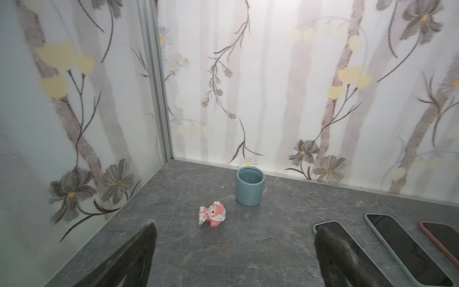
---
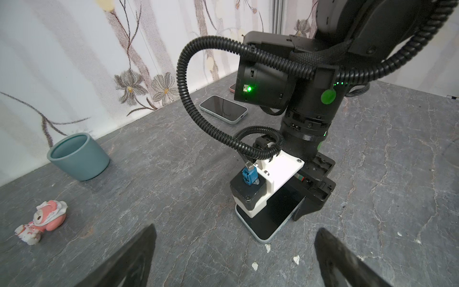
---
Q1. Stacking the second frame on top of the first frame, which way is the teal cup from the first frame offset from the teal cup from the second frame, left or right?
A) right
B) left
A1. A

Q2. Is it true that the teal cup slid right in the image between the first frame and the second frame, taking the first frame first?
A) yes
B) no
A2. B

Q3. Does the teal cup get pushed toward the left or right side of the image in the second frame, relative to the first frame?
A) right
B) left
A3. B

